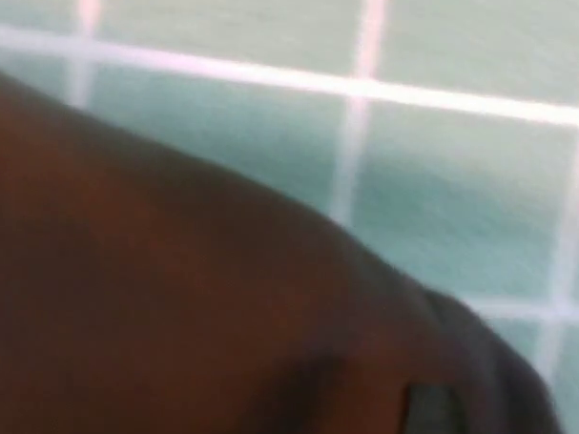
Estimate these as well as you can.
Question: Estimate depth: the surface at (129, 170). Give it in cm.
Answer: Roughly 15.0cm.

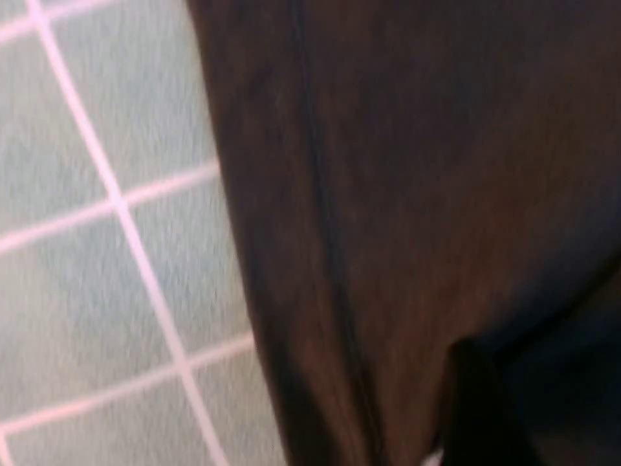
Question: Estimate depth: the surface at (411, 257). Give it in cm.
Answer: Roughly 13.0cm.

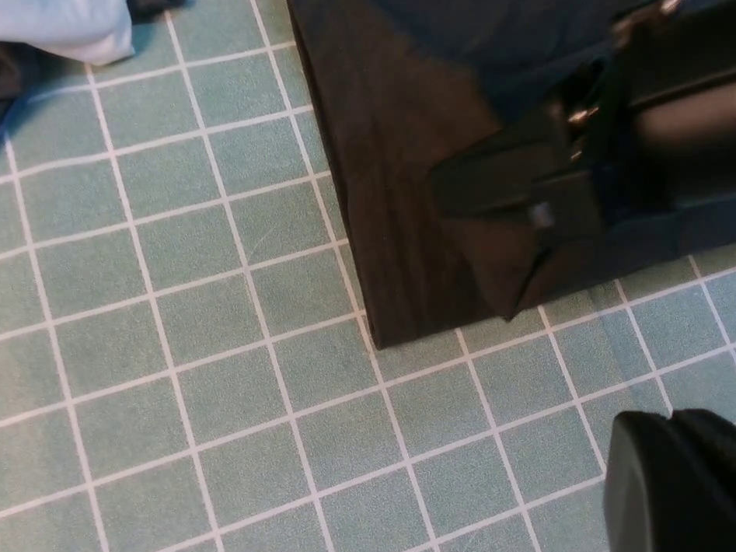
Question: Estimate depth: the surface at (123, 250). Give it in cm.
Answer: Roughly 35.8cm.

